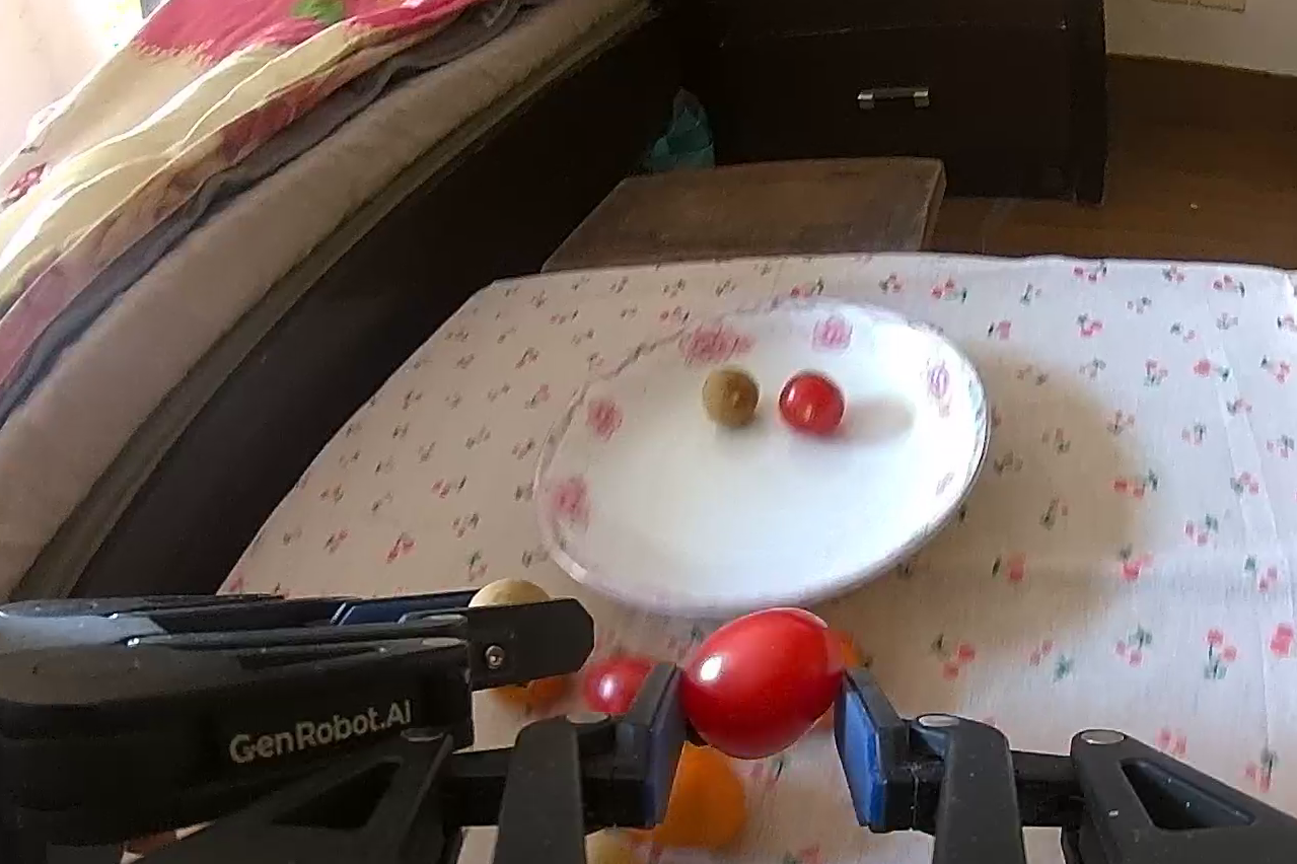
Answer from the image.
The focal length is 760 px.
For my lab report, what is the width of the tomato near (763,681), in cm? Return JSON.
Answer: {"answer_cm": 3.2}
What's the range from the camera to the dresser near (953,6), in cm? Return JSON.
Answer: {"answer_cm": 75.6}
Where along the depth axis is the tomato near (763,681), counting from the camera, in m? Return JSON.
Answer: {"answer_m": 0.134}
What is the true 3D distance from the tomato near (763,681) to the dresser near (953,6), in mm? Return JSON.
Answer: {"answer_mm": 930}
